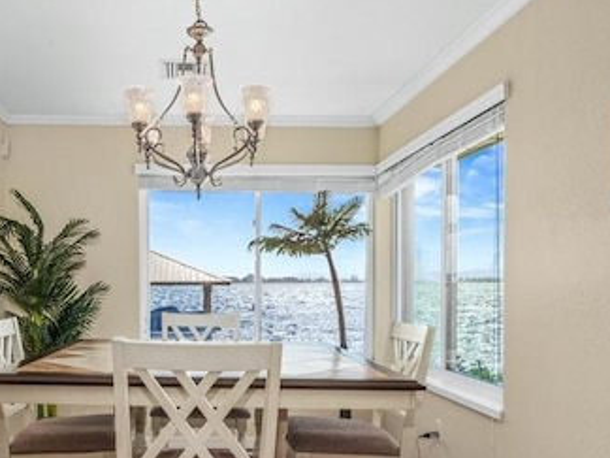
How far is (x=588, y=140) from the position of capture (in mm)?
2541

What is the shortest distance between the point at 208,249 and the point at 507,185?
2457 millimetres

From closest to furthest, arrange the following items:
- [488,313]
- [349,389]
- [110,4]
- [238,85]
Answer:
[349,389]
[110,4]
[488,313]
[238,85]

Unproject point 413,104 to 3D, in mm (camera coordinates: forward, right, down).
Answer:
(4357, 666, -780)

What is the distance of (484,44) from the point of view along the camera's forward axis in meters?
3.39

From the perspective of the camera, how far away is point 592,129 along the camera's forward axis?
99.2 inches

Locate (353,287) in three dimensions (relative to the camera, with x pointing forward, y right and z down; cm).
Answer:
(507, 36, 46)

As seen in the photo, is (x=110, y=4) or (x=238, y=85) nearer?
(x=110, y=4)

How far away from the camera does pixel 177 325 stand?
11.7 ft

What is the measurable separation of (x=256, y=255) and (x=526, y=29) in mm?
2589

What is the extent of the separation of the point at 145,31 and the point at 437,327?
242 cm

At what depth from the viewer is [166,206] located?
488 cm

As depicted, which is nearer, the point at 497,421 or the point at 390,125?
the point at 497,421

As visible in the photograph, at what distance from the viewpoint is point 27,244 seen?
405cm

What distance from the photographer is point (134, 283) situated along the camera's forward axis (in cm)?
469

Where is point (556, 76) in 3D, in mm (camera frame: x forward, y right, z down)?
(2762, 960, -583)

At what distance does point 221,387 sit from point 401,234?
283cm

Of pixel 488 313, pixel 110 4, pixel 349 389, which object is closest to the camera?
pixel 349 389

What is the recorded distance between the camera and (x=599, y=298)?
244 centimetres

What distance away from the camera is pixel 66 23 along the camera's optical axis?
10.1 ft

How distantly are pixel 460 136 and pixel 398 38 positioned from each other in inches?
23.7

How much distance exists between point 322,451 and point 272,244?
251cm
